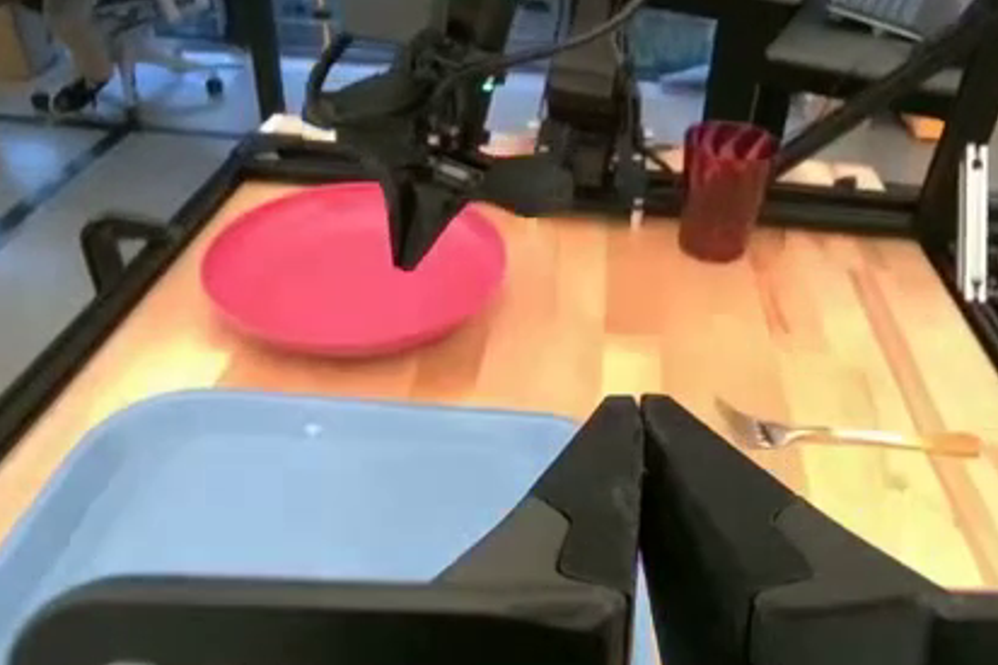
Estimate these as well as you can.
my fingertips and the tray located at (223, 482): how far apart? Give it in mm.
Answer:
Approx. 445 mm
